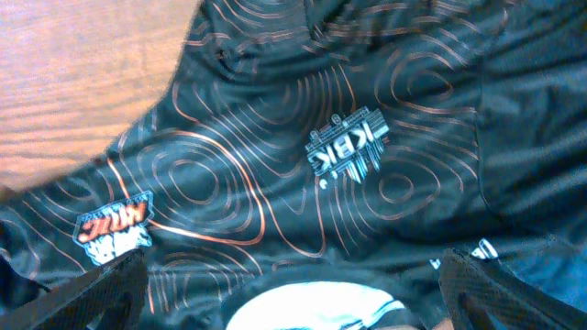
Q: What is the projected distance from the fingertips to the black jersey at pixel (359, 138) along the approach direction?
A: About 199mm.
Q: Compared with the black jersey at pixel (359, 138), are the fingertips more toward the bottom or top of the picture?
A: The fingertips are closer to the bottom edge than the black jersey at pixel (359, 138).
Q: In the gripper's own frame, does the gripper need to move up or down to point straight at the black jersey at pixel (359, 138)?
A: Move down.
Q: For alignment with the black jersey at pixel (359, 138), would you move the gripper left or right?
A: Confirmed: right.
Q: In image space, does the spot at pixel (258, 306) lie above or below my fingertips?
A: The spot at pixel (258, 306) appears below the fingertips in the photo.
